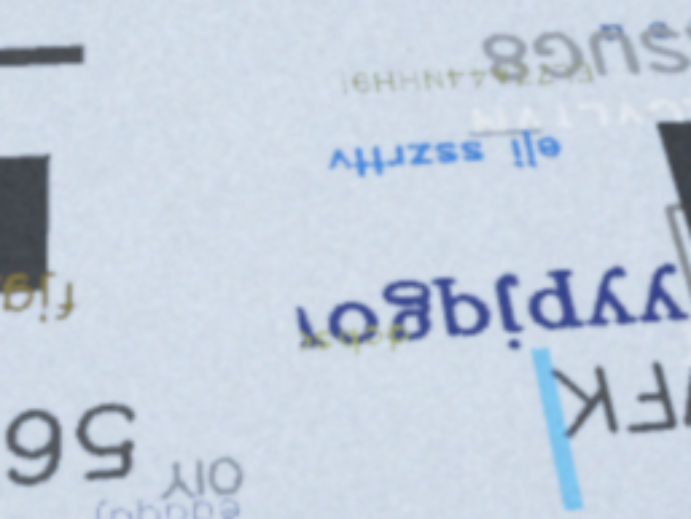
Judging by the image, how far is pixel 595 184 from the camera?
217 millimetres

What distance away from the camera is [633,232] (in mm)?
213

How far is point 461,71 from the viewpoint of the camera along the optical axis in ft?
0.749

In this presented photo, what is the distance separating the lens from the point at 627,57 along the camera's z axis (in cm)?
23.2

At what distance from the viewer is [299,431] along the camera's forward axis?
0.631 feet

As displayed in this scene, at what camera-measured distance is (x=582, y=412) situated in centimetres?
19.6

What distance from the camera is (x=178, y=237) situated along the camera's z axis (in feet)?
0.683

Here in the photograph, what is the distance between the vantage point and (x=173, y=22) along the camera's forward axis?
23.1 cm

